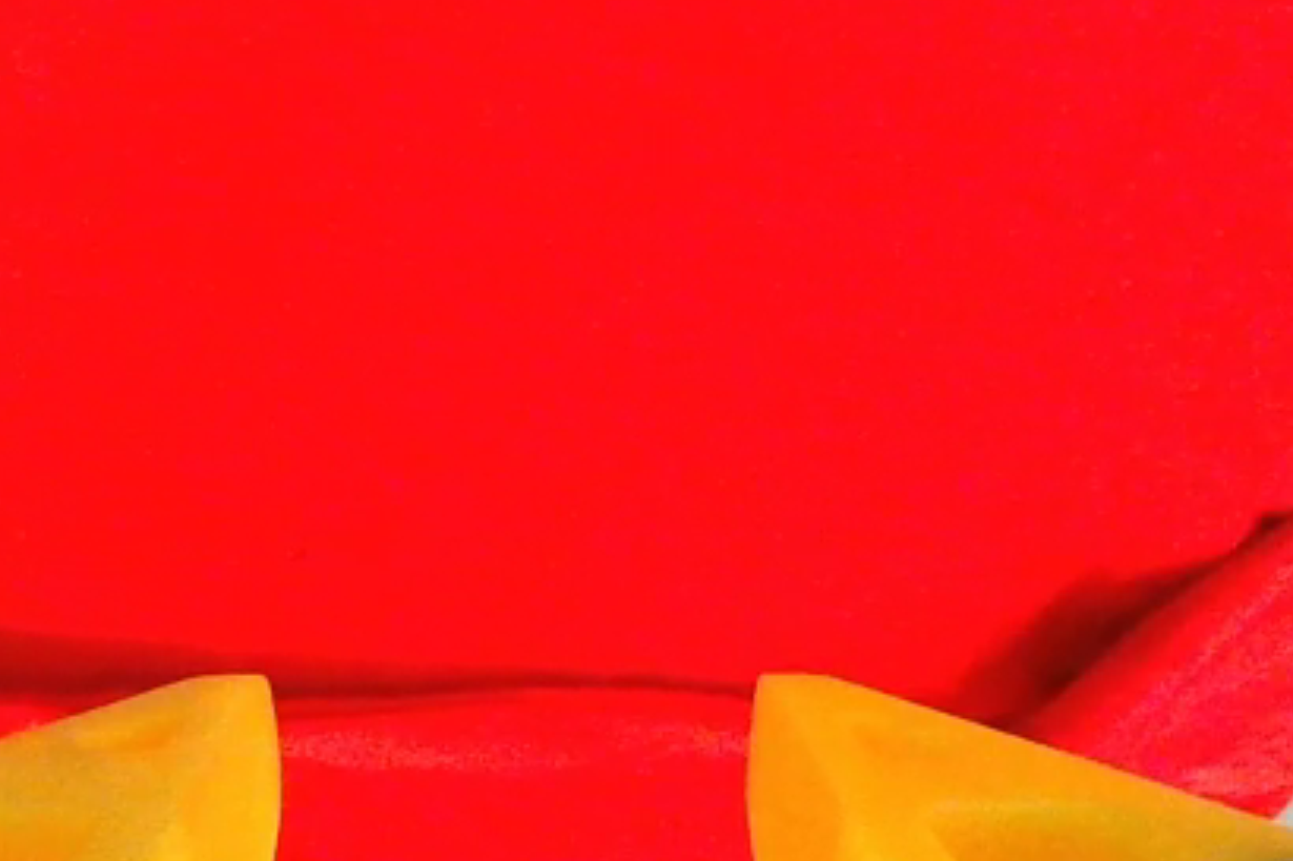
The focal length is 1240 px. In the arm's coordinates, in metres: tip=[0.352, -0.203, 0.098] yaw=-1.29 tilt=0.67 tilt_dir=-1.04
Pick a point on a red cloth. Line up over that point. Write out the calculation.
Red cloth: at (638, 118)
Where the gripper would land: (132, 421)
Error right in the picture ≈ 0.081 m
Error up in the picture ≈ 0.030 m
Picture right, in the arm's axes = (cos(yaw), sin(yaw)) = (cos(-1.29), sin(-1.29)) = (0.277, -0.961)
Picture up, in the arm's axes = (-sin(yaw), cos(yaw)) = (0.961, 0.277)
Move = error right * picture right + error up * picture up = 0.081 * (0.277, -0.961) + 0.030 * (0.961, 0.277) = (0.051, -0.070) m
New position = tip + move = (0.352, -0.203) + (0.051, -0.070) = (0.403, -0.273) m
Length of the move = sqrt(0.051^2 + (-0.070)^2) = 0.087 m
Lined up before moving (within 0.02 m)? 0.087 >= 0.02, so no
